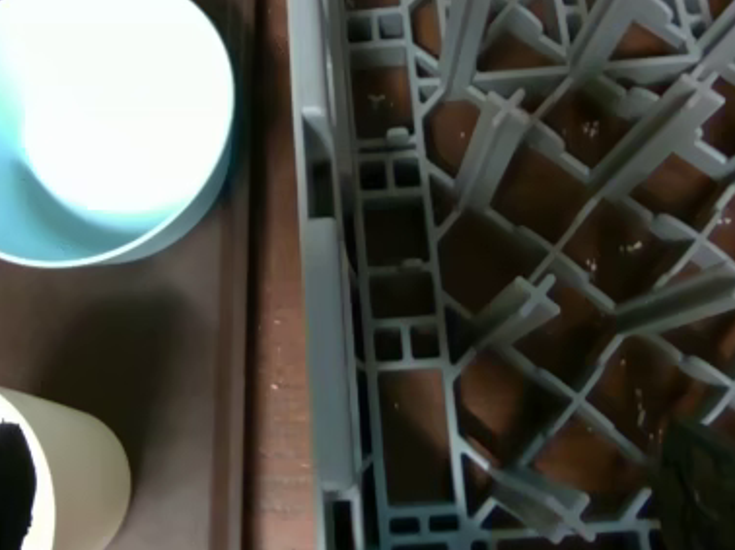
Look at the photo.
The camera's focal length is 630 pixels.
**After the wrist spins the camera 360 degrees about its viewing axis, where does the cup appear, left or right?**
Left

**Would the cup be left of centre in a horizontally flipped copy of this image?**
No

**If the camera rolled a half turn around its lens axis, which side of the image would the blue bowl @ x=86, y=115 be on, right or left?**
Right

